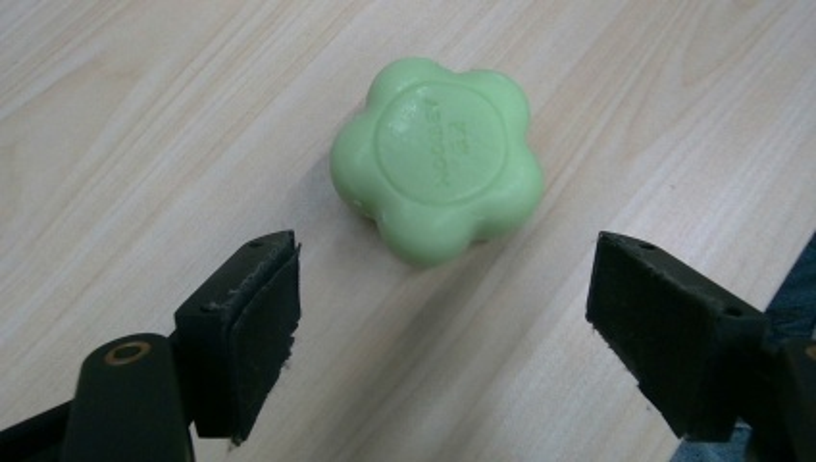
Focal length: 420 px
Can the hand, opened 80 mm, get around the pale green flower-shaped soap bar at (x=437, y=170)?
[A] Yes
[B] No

A

